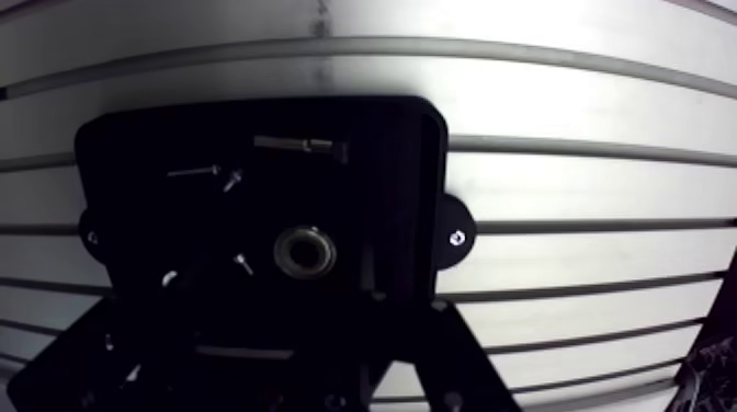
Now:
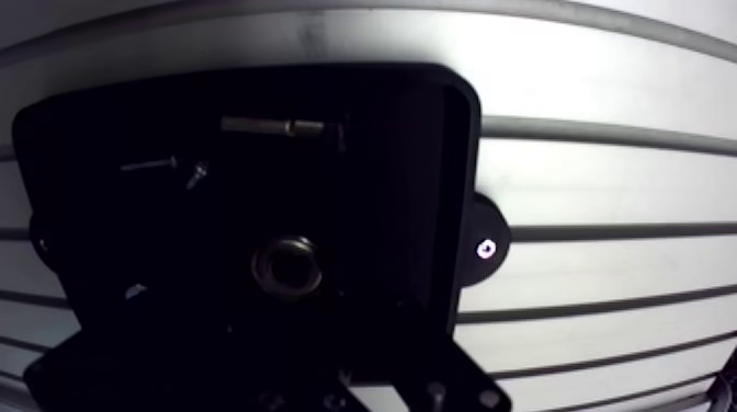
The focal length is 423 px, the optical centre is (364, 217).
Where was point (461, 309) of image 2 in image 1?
[438, 290]
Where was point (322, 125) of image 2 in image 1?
[331, 143]
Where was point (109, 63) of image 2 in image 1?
[160, 89]
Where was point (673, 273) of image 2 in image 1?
[625, 263]
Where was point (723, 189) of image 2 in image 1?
[666, 190]
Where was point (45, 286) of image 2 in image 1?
[86, 274]
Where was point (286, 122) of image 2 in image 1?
[304, 140]
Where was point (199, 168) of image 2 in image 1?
[235, 174]
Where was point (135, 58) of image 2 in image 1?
[182, 87]
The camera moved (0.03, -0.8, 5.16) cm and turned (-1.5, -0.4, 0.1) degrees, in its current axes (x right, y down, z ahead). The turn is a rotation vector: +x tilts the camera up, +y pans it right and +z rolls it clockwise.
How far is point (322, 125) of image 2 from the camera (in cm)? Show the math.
Match in image 1: (331, 143)
Lens distortion: small
With the camera's turn undone = (331, 143) rotated by (1.5, 0.4, -0.1) degrees = (334, 132)
Parallax in x = 334 - 322 = 12 px
Pixels from centre = 334 - 364 = -30 px
Depth = (focal length × move right - pixels from centre × move ahead) / parallax = (423 × 0.03 - (-30) × 5.16) / 12 = (12.69 - (-154.8)) / 12 = 167.49 / 12 = 14.0 cm
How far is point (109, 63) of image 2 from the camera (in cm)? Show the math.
Match in image 1: (160, 89)
Lens distortion: too large to triangulate
Depth ≈ 14.4 cm
